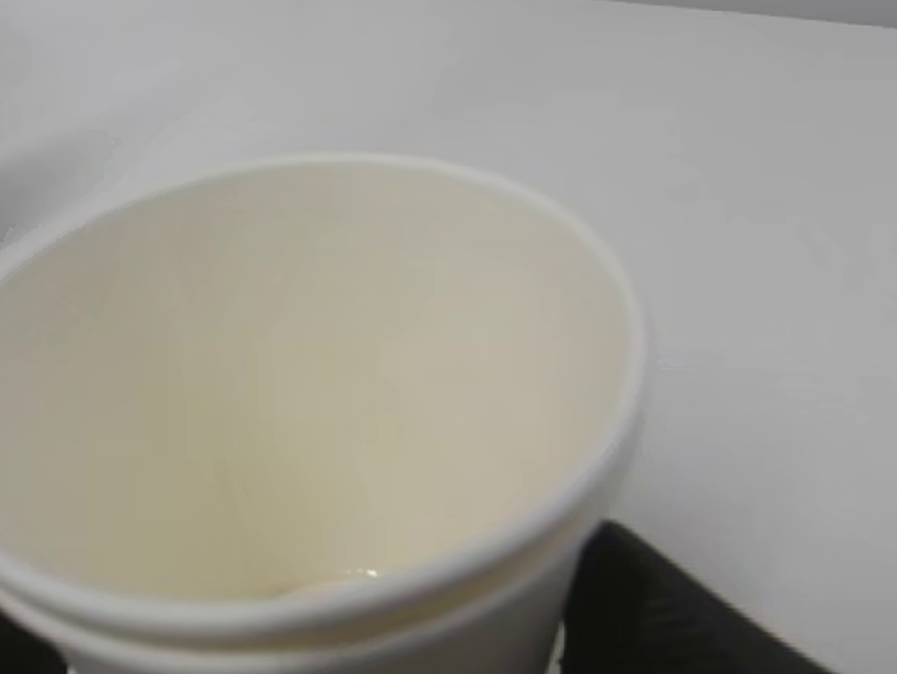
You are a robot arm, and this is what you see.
What 3D move, in the hand's own frame, puts the fingertips on the cup at (284, 449)? (in inches) Just the number. Use signs: + is right and up and forward. Answer: [-0.2, +0.3, +0.9]
